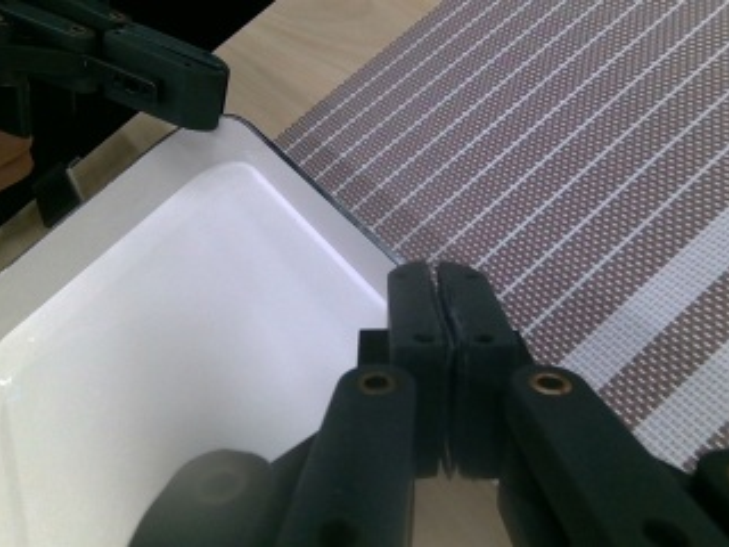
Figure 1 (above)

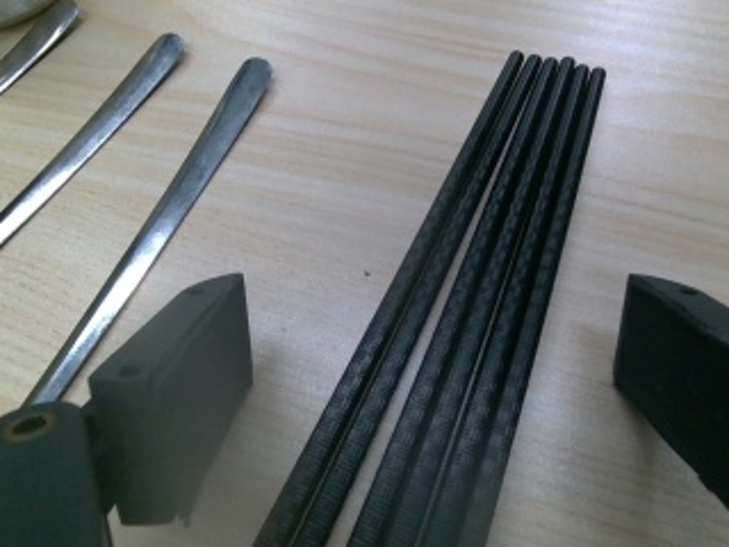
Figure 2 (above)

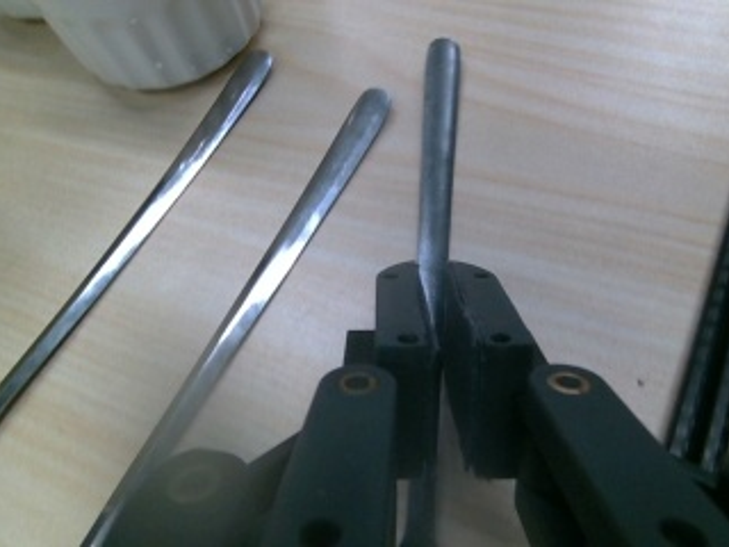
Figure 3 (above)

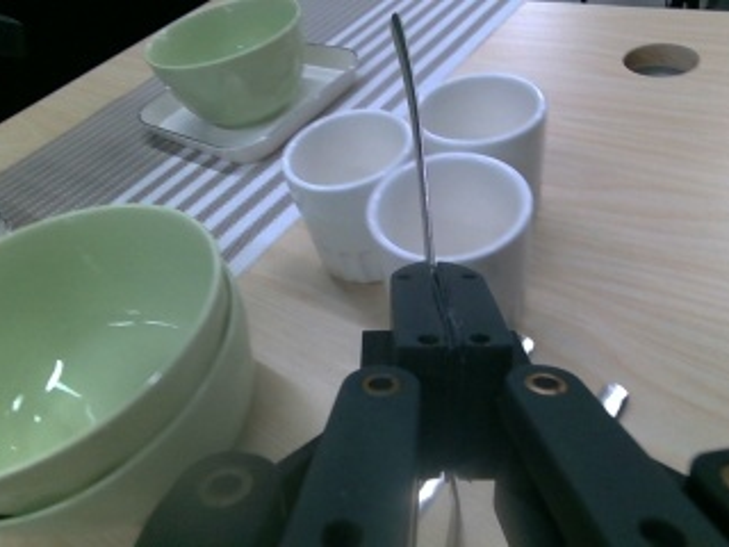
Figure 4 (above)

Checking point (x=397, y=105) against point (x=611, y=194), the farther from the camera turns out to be point (x=397, y=105).
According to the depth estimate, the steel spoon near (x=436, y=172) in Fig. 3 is 13 centimetres from the camera.
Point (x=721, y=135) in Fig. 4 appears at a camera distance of 28 centimetres.
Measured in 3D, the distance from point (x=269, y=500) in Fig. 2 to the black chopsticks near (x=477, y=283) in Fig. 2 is 6 centimetres.
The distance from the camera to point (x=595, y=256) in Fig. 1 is 14 centimetres.
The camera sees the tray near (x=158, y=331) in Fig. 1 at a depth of 18 centimetres.
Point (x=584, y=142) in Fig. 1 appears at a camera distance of 16 centimetres.
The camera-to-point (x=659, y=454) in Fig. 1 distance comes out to 11 centimetres.
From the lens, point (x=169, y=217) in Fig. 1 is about 21 centimetres away.
